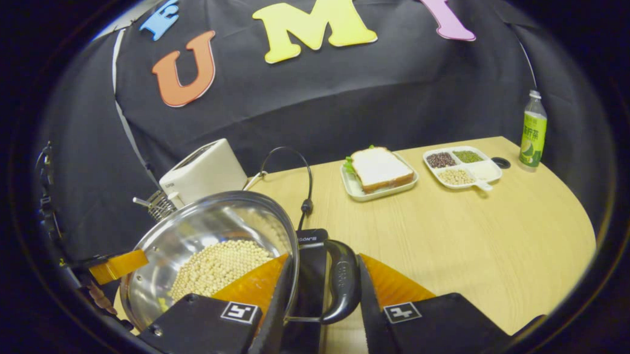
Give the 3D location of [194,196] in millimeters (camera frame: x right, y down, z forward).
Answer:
(-245, 42, 339)

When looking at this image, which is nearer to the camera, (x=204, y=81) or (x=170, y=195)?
(x=170, y=195)

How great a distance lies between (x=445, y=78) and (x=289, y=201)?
646 mm

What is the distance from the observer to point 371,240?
27.1 cm

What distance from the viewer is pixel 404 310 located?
56mm

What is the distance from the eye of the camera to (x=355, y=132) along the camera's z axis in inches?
23.60

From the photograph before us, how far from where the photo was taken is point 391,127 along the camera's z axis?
1.896ft

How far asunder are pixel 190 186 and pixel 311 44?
1.822 ft

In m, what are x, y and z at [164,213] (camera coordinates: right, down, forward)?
(-0.426, 0.112, 0.418)

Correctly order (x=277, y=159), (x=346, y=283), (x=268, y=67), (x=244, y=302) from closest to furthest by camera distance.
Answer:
(x=244, y=302) → (x=346, y=283) → (x=268, y=67) → (x=277, y=159)

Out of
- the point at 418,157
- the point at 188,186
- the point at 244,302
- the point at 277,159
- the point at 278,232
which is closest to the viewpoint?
the point at 244,302

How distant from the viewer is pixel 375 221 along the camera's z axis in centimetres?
30.3

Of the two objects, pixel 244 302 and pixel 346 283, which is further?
pixel 346 283

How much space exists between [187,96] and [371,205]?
2.347 feet

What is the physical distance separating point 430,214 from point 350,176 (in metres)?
0.202

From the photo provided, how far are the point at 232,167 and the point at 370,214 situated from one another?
0.370 meters

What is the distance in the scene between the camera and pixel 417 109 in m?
0.532

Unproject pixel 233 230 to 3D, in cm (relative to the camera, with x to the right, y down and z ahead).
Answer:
(-10.5, 7.7, 22.6)

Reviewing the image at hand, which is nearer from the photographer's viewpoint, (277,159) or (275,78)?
(275,78)

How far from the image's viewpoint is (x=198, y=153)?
1.416ft

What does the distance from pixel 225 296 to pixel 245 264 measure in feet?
0.386

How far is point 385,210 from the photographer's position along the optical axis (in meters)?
0.318

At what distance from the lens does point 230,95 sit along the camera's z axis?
0.556m
